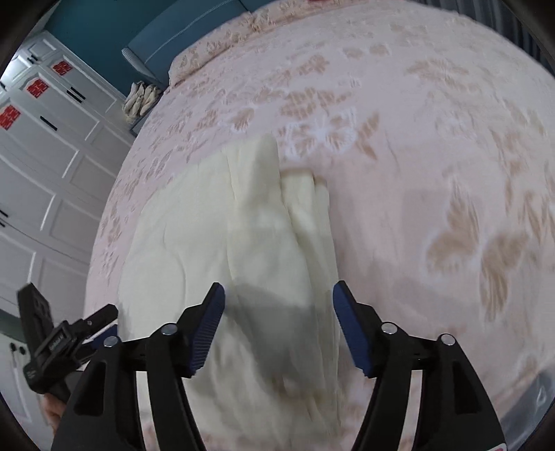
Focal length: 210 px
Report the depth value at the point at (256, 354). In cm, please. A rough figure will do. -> around 12 centimeters
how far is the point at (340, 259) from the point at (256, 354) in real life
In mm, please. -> around 116 millimeters
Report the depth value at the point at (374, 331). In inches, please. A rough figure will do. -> around 3 inches
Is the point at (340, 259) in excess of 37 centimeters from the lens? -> no
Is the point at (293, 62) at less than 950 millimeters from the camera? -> yes
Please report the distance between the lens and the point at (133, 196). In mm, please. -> around 526 millimeters
